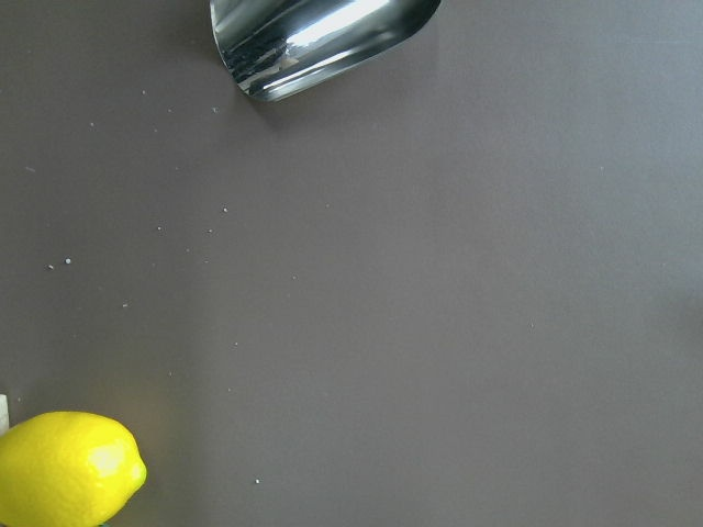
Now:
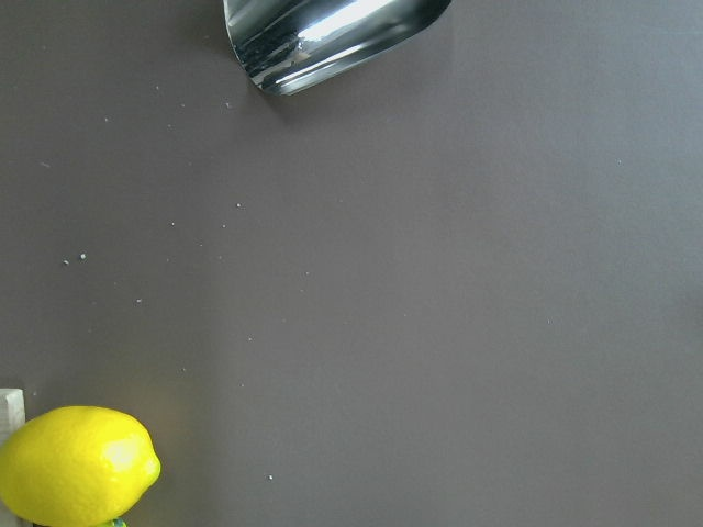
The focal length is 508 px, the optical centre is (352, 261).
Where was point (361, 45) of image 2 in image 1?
[348, 52]
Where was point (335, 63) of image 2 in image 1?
[322, 69]
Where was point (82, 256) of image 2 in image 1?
[67, 261]
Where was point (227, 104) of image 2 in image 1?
[214, 109]
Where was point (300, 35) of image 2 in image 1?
[288, 41]
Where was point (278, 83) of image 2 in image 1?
[265, 89]
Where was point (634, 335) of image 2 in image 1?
[615, 338]
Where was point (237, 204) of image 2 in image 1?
[224, 209]
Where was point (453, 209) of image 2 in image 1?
[438, 214]
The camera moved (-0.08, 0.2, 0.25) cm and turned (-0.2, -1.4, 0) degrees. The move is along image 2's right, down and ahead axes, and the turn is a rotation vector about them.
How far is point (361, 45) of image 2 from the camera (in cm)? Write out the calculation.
Match in image 1: (348, 52)
Lens distortion: small
Corrected for the turn = (348, 52) rotated by (0.2, 1.4, 0) degrees = (360, 50)
Shift in y = 50 - 45 = 5 px, too small to triangulate
Estimated depth ≈ 30.1 cm
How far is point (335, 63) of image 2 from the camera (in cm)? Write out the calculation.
Match in image 1: (322, 69)
Lens distortion: small
Corrected for the turn = (322, 69) rotated by (0.2, 1.4, 0) degrees = (334, 67)
Shift in y = 67 - 63 = 4 px, too small to triangulate
Estimated depth ≈ 30.7 cm
